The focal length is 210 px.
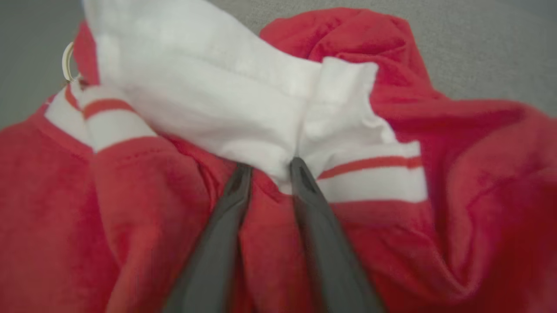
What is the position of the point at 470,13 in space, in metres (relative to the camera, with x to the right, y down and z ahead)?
(0.142, -0.102, 0.147)

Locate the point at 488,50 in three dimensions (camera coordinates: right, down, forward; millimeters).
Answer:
(136, -66, 130)

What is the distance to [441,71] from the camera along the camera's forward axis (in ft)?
0.406

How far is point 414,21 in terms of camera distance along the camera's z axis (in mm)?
143

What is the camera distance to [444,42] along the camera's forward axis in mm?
134

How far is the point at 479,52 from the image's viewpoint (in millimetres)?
129

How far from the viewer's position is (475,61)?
0.126 m

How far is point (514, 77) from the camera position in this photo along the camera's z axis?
12.0 cm

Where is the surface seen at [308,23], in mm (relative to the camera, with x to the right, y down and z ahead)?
(18, -74, 121)

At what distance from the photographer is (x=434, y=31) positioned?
138 millimetres

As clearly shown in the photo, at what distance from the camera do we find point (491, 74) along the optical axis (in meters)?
0.122

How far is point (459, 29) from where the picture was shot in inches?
5.47
